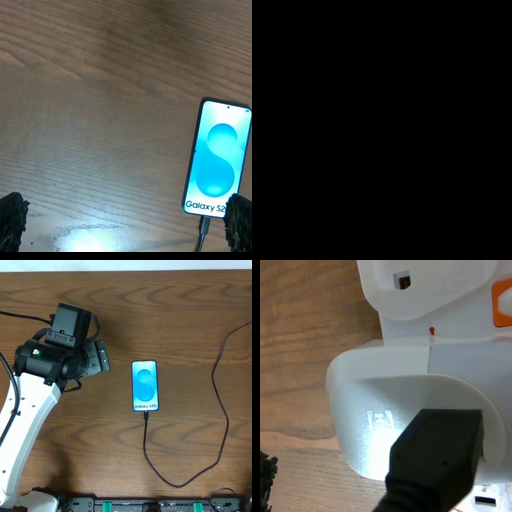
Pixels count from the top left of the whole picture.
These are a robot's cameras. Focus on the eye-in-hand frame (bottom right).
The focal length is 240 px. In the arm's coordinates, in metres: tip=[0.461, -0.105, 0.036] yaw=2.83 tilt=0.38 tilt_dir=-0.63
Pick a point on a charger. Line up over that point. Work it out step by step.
Charger: pixel (382, 394)
Spot straight below the gripper: (379, 465)
Error right in the image: about 0.006 m
Error up in the image: about 0.037 m
Image right, in the arm's axes = (cos(yaw), sin(yaw)) = (cos(2.83), sin(2.83)) = (-0.952, 0.307)
Image up, in the arm's axes = (-sin(yaw), cos(yaw)) = (-0.307, -0.952)
Move = error right * image right + error up * image up = 0.006 * (-0.952, 0.307) + 0.037 * (-0.307, -0.952) = (-0.017, -0.033) m
Target = tip + move = (0.461, -0.105) + (-0.017, -0.033) = (0.444, -0.138) m
Length of the move = sqrt((-0.017)^2 + (-0.033)^2) = 0.037 m
Lined up before the move (within 0.02 m)? 0.037 >= 0.02, so no
